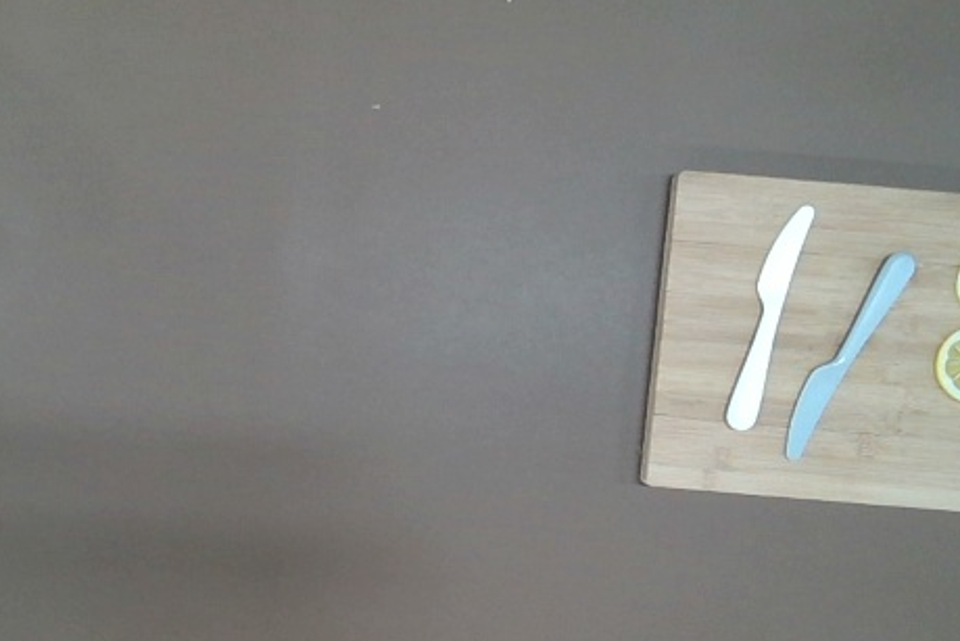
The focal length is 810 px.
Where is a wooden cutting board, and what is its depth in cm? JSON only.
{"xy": [896, 441], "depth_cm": 61.4}
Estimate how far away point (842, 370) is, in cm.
60.6
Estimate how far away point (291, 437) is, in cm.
62.9
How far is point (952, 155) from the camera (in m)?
0.605
